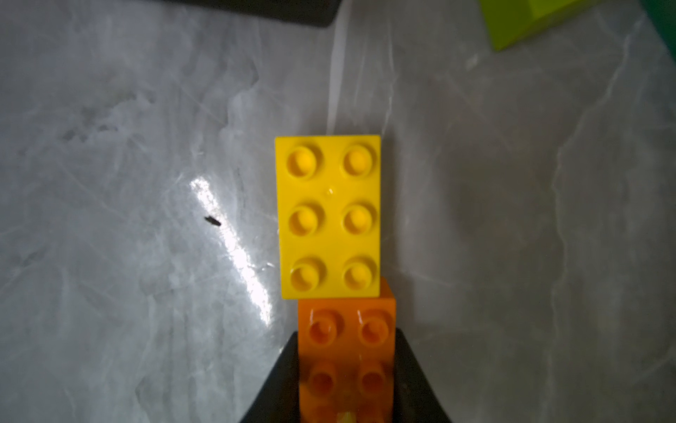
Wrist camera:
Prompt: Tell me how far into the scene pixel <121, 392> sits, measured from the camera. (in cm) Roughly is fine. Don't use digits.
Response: Ten centimetres

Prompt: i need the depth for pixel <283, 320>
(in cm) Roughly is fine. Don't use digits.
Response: Ten centimetres

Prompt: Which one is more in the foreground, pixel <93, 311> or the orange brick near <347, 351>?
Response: The orange brick near <347, 351>

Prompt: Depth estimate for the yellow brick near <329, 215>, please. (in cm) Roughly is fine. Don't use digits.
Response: Seven centimetres

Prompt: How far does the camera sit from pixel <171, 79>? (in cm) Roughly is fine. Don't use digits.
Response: Nine centimetres

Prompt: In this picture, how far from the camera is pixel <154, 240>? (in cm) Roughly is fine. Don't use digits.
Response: Nine centimetres

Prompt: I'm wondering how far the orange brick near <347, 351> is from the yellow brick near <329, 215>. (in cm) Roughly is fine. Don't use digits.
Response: Four centimetres

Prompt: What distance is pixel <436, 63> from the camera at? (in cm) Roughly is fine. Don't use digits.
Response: Nine centimetres

